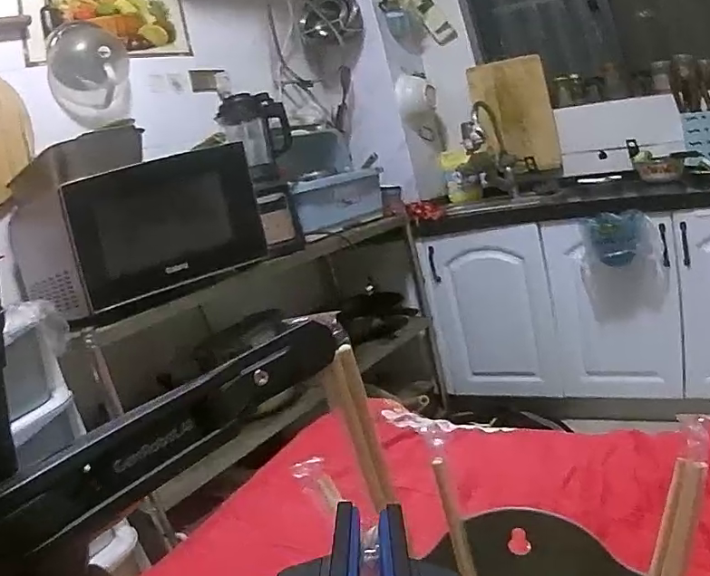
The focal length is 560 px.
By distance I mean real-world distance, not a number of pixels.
The distance separating pixel (x=602, y=396) and pixel (x=558, y=447) is roughly 1.242 m.
From where the picture was taken, pixel (x=486, y=15) is about 2.200 m away.
Checking pixel (x=255, y=566) against pixel (x=440, y=463), the one with less depth is pixel (x=440, y=463).
In the comparison between pixel (x=558, y=447) and pixel (x=197, y=472), the closer to the camera is pixel (x=558, y=447).
